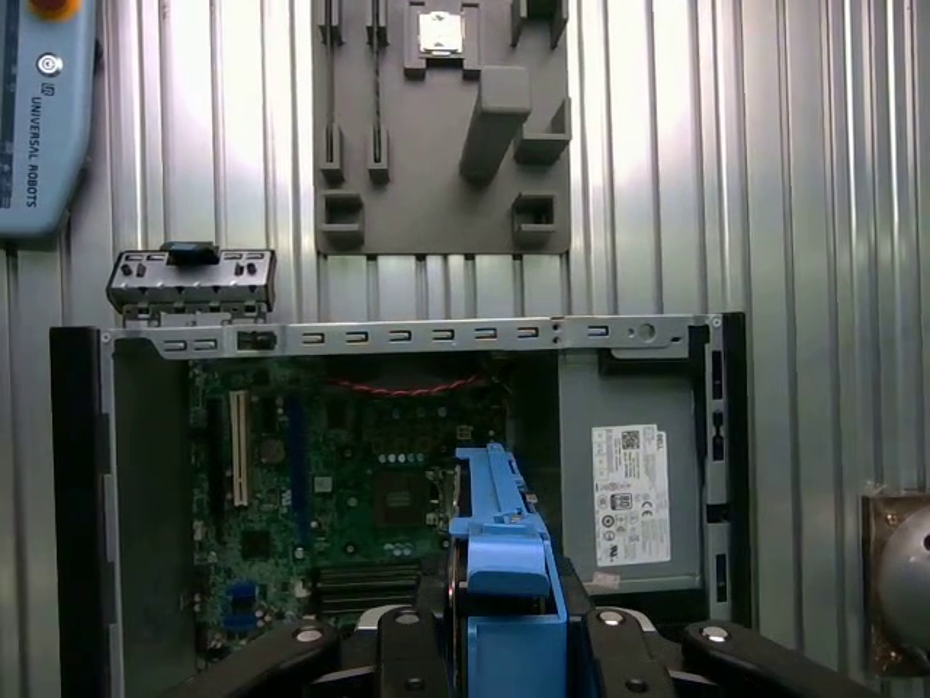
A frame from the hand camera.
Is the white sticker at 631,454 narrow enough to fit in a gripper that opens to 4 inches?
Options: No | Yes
Yes
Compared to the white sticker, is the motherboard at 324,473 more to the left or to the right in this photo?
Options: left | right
left
